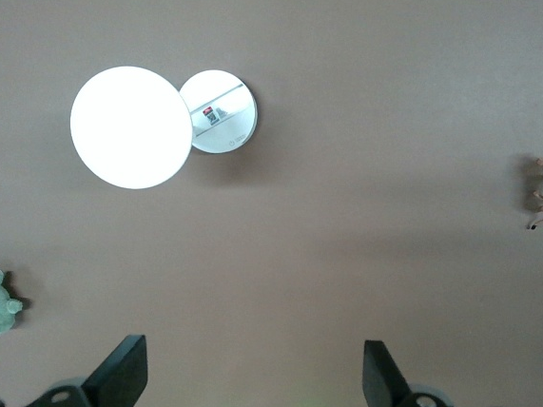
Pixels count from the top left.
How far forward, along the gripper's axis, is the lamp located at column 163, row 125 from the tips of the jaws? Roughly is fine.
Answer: approx. 21 centimeters
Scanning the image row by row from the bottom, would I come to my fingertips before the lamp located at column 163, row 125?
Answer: yes
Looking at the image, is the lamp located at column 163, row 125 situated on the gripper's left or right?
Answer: left
